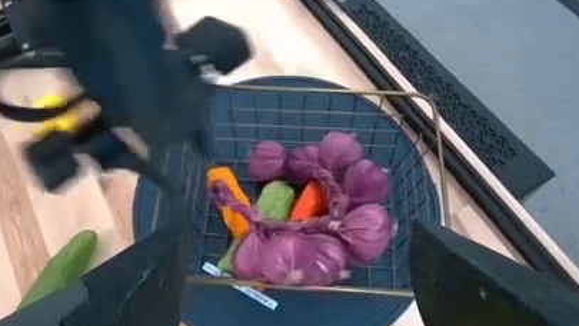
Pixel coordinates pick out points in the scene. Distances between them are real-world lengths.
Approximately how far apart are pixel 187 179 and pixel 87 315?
54.9 centimetres

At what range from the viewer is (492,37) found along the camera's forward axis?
1907mm

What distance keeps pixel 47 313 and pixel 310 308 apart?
0.491 meters

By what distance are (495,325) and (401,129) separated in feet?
1.897

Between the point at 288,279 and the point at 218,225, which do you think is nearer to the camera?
the point at 288,279

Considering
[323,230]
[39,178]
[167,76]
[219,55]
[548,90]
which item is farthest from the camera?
[548,90]

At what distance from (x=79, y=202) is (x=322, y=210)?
318 millimetres

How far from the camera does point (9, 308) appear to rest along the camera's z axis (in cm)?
52.1

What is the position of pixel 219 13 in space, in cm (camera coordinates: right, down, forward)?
(-11.5, -24.3, 74.3)

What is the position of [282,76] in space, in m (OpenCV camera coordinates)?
(-0.012, -0.127, 0.680)

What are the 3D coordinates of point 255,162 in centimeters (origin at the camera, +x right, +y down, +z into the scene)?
(-4.2, -0.1, 55.4)

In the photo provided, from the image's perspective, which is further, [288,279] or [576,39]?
[576,39]

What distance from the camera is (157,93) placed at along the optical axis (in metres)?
0.256

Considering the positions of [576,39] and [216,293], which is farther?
[576,39]

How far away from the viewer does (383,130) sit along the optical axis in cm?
63.6

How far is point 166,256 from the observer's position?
0.084m

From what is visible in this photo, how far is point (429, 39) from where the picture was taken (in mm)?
1902

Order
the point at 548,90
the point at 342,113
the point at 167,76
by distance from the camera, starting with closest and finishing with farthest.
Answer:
the point at 167,76 < the point at 342,113 < the point at 548,90

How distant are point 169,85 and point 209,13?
52.6 centimetres

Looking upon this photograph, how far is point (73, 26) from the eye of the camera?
210 millimetres

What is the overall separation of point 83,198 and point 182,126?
14.69 inches

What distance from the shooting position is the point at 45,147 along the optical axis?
1.014 ft

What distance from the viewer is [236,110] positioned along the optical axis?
0.649 metres
